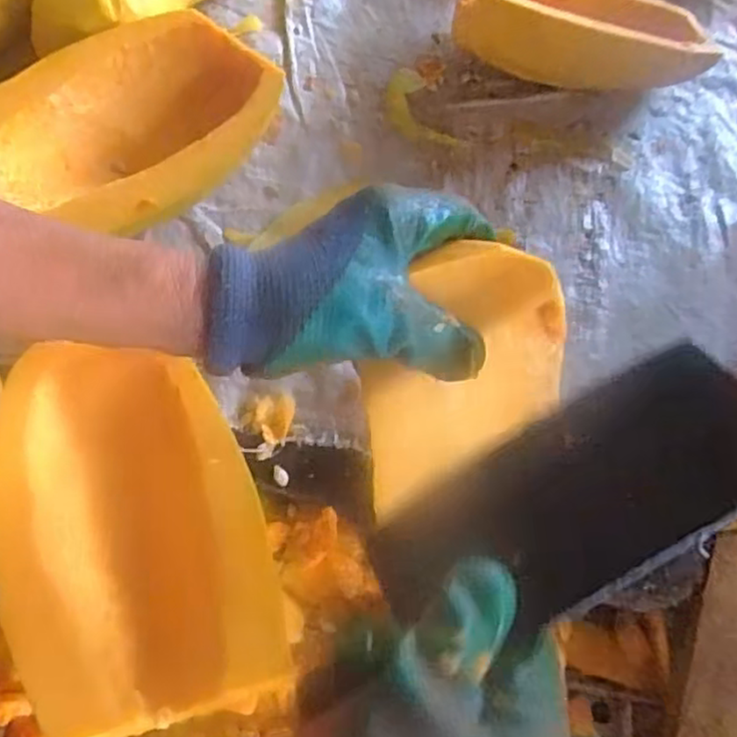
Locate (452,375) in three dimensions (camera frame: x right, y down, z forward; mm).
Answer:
(35, 3, 317)

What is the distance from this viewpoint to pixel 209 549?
14.00 inches

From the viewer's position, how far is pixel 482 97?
61.0 centimetres

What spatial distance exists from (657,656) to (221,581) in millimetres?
252

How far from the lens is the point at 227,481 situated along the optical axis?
362 mm

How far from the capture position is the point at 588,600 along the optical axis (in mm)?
251

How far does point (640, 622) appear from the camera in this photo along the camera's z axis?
16.81 inches

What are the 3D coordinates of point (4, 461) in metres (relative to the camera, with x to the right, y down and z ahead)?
(-0.185, 0.047, 0.331)

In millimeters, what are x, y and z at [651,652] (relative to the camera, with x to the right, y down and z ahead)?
(156, 160, 422)

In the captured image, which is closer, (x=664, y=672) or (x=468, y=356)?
(x=468, y=356)

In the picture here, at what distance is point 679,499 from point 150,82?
41.2 cm

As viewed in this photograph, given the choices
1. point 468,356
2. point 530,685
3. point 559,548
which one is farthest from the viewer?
point 468,356

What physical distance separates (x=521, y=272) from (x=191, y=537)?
0.21 m

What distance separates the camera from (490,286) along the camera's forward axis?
0.32m

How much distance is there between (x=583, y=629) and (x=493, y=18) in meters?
0.45

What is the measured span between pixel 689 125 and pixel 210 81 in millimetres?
404

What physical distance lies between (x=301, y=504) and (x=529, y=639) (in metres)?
0.20

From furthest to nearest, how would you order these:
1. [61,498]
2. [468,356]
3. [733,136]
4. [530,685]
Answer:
[733,136] > [61,498] > [468,356] > [530,685]

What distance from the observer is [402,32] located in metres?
0.62

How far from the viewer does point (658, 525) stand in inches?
10.09

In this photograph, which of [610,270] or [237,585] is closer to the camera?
[237,585]

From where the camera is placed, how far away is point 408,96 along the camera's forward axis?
581 millimetres
